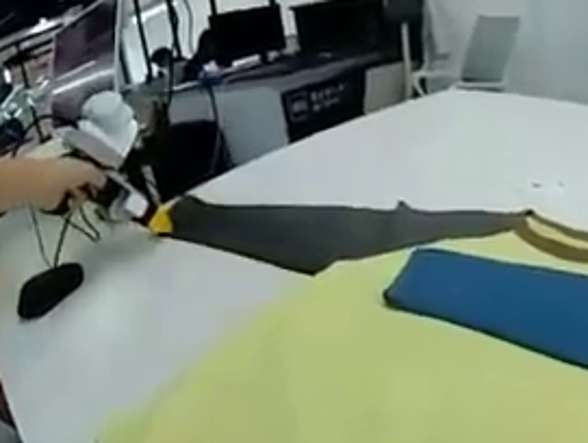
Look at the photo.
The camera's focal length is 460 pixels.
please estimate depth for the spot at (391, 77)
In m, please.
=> 2.603
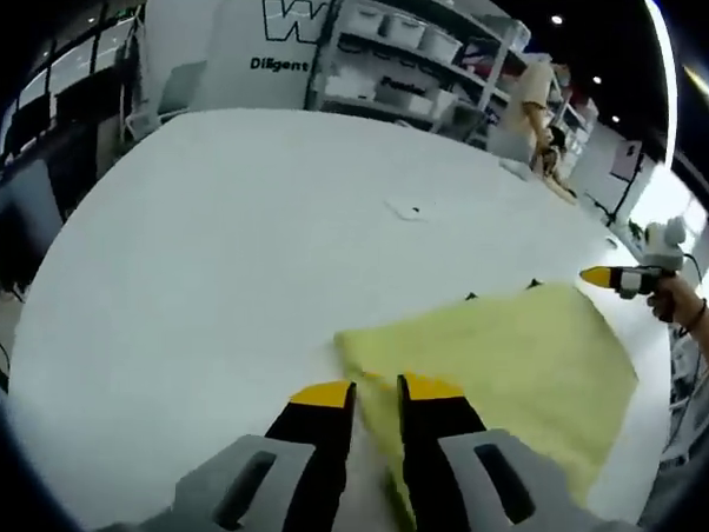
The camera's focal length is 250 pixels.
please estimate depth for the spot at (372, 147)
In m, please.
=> 0.479
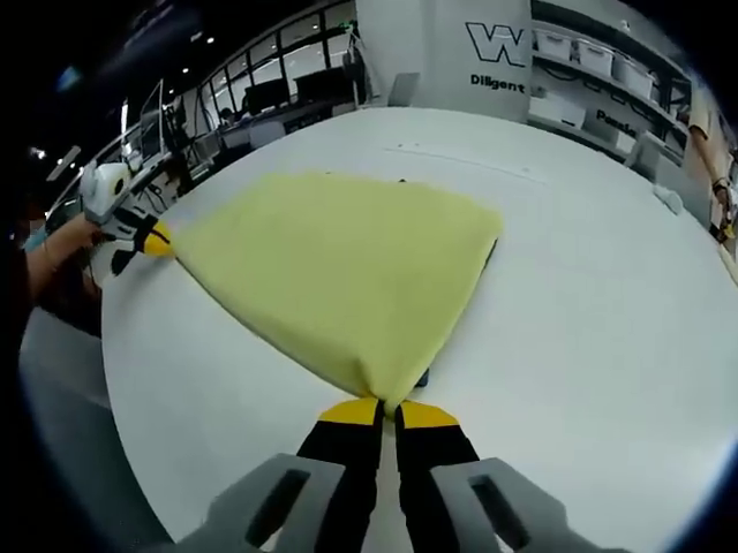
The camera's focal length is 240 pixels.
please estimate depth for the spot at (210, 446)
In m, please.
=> 0.102
